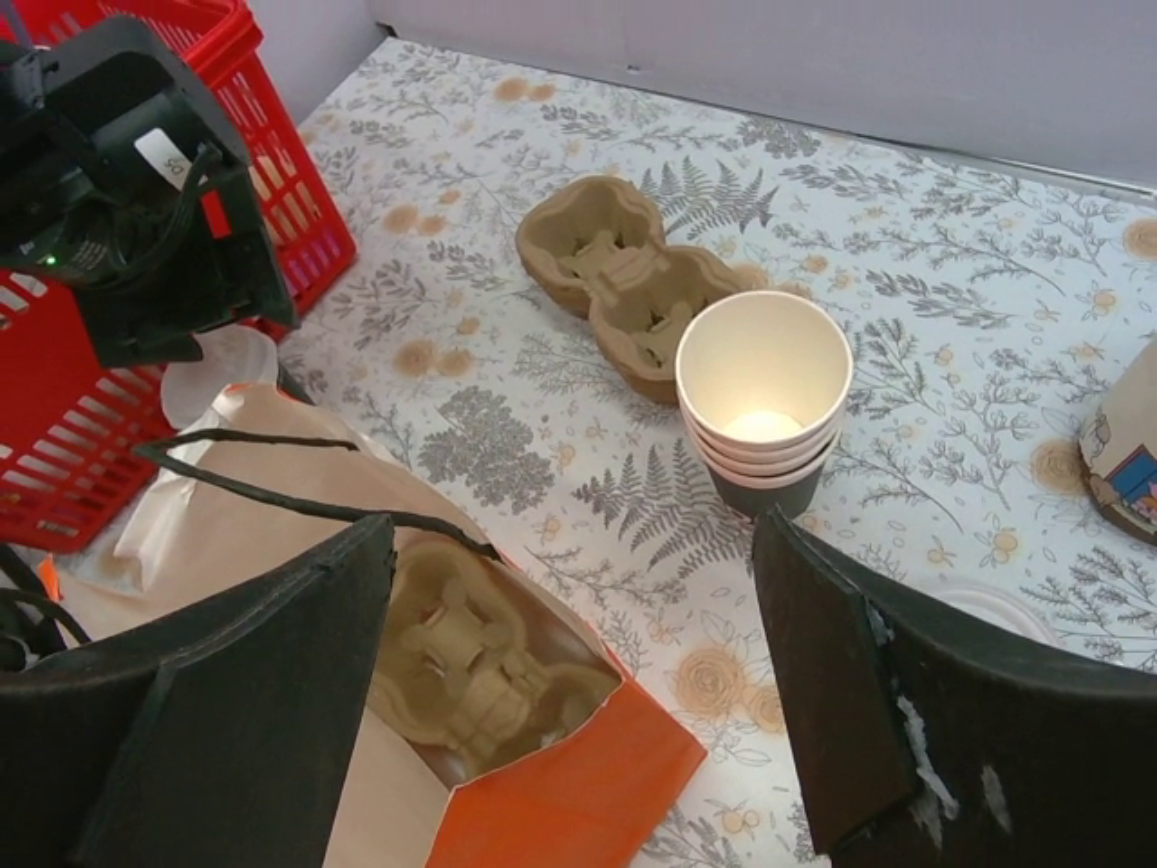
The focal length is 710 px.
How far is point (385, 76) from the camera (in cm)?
85.1
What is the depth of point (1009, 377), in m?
0.485
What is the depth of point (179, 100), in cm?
29.6
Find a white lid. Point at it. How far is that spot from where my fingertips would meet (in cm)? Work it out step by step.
Where the fingertips would meet: pixel (572, 533), depth ~ 14.9 cm
White lid: pixel (239, 353), depth ~ 51.3 cm
Ahead = object depth - fingertip depth = 51.3 - 14.9 = 36.4 cm
Right of the fingertips ~ -24.6 cm
Down from the fingertips ~ -8.3 cm
Straight-line distance = sqrt(ahead**2 + right**2 + down**2) = sqrt(36.4**2 + (-24.6)**2 + (-8.3)**2) = 44.7 cm
